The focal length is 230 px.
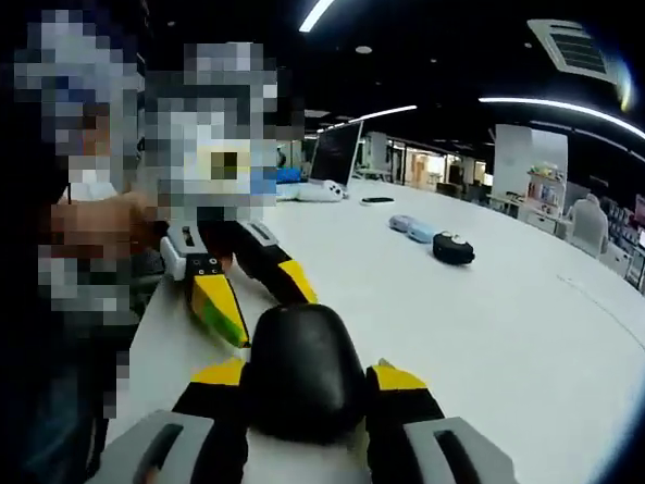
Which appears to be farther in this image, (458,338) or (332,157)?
(332,157)

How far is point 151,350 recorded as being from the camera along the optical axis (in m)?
0.116

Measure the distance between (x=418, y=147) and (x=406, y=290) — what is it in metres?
6.067

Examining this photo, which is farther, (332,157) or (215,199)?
(332,157)

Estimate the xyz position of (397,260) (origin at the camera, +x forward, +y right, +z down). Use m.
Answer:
(0.281, 0.095, 0.023)

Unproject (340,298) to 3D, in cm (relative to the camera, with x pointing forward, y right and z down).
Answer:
(19.9, 1.7, 5.0)

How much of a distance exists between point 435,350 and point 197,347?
0.167 m

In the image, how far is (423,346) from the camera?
0.140m

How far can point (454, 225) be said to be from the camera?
1.579ft

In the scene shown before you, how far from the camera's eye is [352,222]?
1.470 ft

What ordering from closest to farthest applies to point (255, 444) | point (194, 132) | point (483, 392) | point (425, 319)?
point (255, 444)
point (483, 392)
point (194, 132)
point (425, 319)

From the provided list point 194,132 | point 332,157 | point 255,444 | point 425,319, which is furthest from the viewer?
point 332,157

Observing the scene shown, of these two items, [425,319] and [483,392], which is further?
[425,319]

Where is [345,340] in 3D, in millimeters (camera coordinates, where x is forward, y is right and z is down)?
(113, 12, 52)

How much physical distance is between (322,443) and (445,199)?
1.079m

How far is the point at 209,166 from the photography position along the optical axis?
0.150 meters

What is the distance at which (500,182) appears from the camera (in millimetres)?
3729

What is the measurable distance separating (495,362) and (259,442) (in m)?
0.161

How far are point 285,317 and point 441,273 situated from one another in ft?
0.687

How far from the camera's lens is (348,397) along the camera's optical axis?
0.271ft

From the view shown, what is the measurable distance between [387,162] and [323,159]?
17.133 ft

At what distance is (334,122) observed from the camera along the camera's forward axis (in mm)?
5466

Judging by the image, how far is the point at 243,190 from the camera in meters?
0.179
